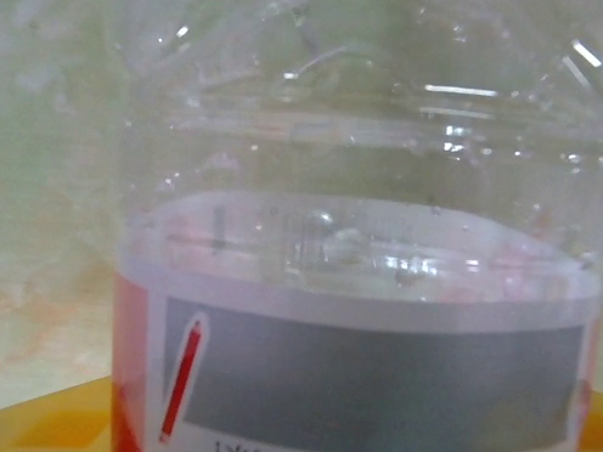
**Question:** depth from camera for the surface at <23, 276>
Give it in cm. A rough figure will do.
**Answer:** Measured from the camera, the surface at <23, 276> is 12 centimetres away.

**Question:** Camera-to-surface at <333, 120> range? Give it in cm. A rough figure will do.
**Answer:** The distance from the camera to the surface at <333, 120> is 11 centimetres.

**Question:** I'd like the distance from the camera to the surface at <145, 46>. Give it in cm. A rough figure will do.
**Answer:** In this image, the depth of the surface at <145, 46> is roughly 11 centimetres.

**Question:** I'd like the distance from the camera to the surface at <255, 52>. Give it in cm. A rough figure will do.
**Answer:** Relative to the camera, the surface at <255, 52> sits at a depth of 11 centimetres.

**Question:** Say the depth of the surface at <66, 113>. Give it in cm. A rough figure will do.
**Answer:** In camera coordinates, the surface at <66, 113> has a depth of 12 centimetres.

